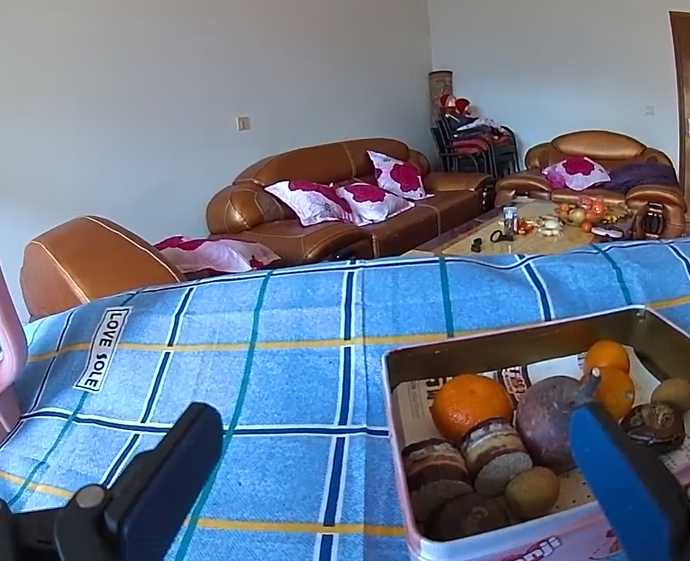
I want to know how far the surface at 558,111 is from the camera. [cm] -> about 346.9 centimeters
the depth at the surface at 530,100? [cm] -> about 360.9 centimeters
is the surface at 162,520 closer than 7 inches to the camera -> yes
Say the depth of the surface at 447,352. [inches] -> about 10.4 inches
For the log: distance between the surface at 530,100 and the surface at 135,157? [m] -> about 3.558 meters
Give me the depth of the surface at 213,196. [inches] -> about 99.7 inches
